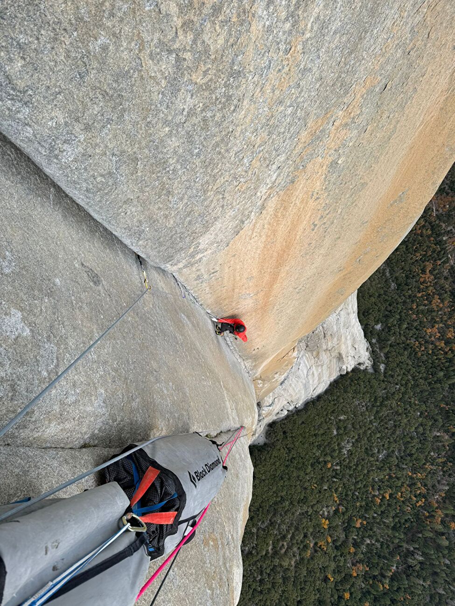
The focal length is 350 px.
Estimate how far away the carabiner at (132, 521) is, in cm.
159.2
